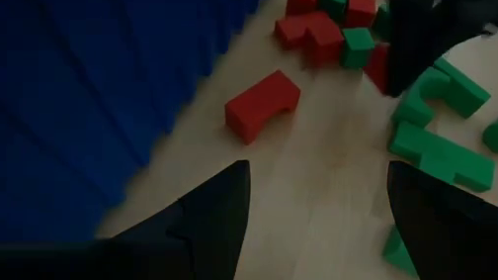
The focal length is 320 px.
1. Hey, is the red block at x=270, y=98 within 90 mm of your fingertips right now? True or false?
False
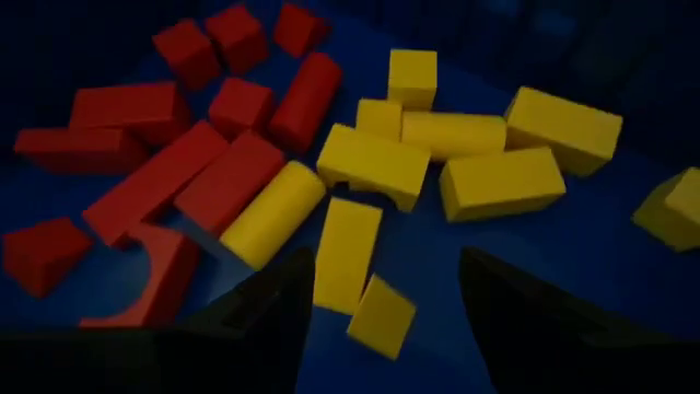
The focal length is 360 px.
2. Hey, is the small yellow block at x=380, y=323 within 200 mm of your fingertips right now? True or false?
True
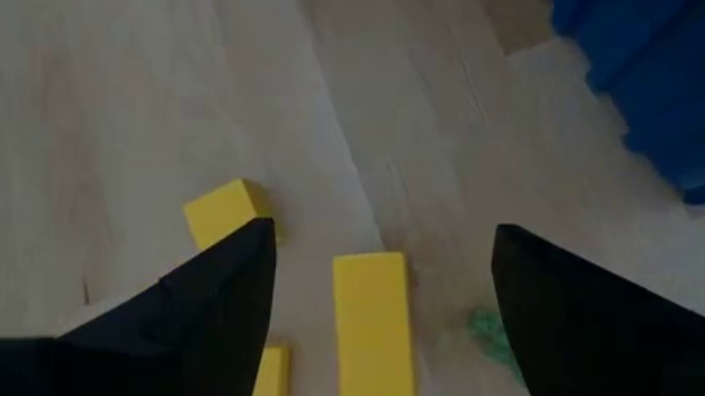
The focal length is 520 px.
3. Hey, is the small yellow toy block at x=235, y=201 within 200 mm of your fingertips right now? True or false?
True
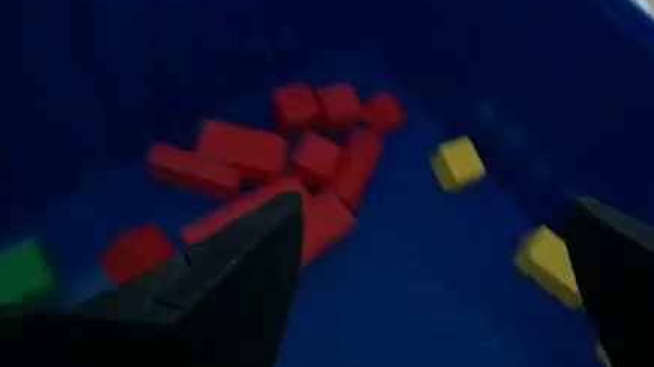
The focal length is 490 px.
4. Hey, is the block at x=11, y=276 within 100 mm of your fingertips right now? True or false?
False
